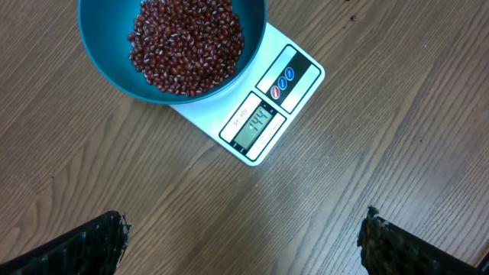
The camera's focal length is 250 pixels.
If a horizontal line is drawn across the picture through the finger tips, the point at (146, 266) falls below it.
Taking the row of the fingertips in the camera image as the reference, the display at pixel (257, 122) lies above it.
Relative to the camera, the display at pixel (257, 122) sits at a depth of 30.0 centimeters.
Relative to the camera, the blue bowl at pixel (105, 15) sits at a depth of 24.5 centimeters.
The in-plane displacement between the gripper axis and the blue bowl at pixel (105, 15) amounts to 13.9 centimeters left and 7.4 centimeters up.
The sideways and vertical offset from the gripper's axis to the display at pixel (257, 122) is 1.4 centimeters right and 4.3 centimeters down.
